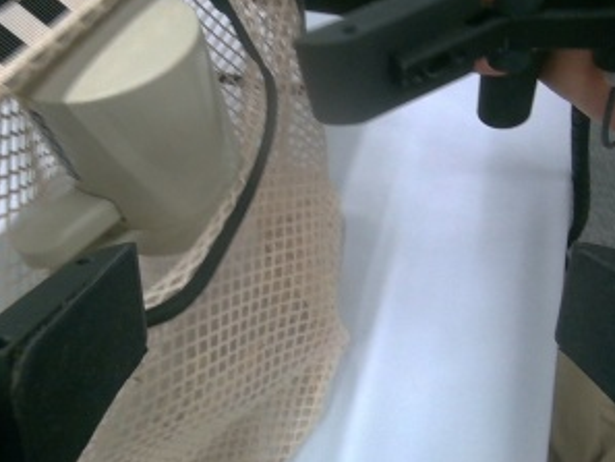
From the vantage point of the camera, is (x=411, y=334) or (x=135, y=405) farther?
(x=411, y=334)

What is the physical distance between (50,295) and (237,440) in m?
0.190

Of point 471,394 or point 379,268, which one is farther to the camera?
point 379,268

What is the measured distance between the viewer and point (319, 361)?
248 mm

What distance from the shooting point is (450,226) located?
307 millimetres

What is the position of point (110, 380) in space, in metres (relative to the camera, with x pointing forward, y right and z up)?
(0.077, -0.034, -0.026)

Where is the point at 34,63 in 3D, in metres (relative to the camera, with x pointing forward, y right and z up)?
(0.111, -0.069, 0.042)

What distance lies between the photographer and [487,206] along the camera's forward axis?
316 millimetres

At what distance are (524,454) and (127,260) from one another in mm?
230

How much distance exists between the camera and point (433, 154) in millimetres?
345

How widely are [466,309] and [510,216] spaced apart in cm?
8.1

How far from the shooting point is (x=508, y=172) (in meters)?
0.332

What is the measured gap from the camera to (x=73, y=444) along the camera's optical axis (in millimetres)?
67

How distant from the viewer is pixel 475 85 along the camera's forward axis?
390 mm

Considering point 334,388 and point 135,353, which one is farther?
point 334,388

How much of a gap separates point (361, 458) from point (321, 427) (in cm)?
2.5

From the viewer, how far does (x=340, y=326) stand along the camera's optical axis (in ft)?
0.868

